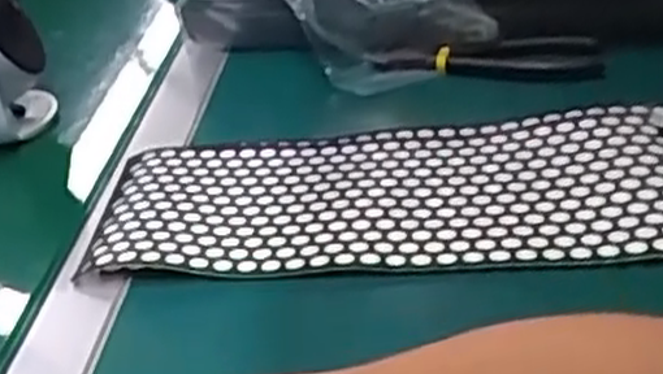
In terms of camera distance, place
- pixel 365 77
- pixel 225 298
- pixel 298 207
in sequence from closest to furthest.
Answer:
pixel 225 298
pixel 298 207
pixel 365 77

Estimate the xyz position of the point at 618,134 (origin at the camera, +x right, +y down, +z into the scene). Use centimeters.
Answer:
(15.8, -2.9, 57.2)

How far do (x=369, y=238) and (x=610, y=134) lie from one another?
15.5 centimetres

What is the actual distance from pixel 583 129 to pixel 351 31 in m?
0.208

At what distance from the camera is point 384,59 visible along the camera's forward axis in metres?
0.713

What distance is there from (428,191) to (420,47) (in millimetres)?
170

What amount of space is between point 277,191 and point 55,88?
26.3cm

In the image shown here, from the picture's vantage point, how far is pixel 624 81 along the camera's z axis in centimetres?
67.5

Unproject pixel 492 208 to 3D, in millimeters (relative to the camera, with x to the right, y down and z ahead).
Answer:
(84, 11, 538)

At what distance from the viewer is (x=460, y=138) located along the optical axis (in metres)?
0.604

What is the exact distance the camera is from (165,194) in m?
0.570

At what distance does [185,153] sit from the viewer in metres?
0.612

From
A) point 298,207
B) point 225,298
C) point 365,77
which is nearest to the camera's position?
point 225,298

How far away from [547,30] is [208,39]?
0.828 feet

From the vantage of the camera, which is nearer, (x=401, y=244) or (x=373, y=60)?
(x=401, y=244)

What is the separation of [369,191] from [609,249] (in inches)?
5.23

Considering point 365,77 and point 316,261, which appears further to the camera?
point 365,77

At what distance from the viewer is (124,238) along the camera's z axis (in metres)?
0.534

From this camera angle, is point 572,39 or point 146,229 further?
point 572,39

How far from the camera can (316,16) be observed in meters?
0.706

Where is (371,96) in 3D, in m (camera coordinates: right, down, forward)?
(0.026, -0.060, 0.669)

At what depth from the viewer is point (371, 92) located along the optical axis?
0.677 meters

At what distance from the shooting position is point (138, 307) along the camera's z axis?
1.642ft
